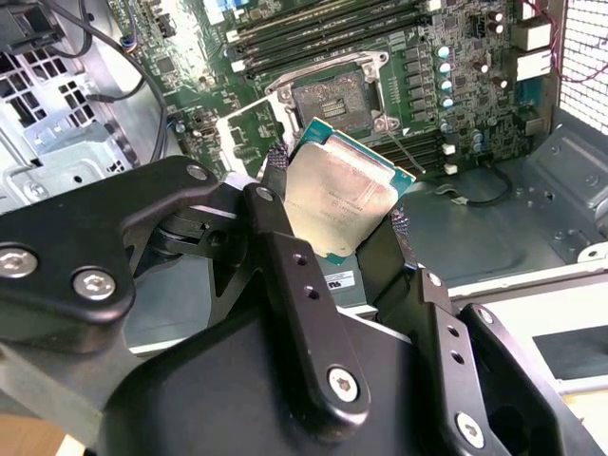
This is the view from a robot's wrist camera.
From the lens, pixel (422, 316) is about 0.100 m away.
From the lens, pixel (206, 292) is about 0.316 m away.
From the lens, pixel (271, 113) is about 0.324 m away.
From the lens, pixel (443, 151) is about 0.332 m away.
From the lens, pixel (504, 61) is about 0.292 m away.
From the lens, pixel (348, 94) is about 0.311 m away.
